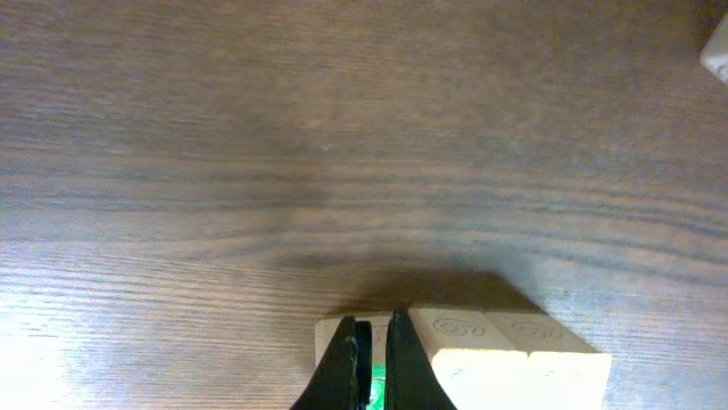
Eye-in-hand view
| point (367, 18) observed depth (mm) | 120 |
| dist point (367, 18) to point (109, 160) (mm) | 94 |
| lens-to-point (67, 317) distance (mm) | 122 |
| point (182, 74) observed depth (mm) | 115 |
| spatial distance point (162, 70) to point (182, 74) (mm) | 6 |
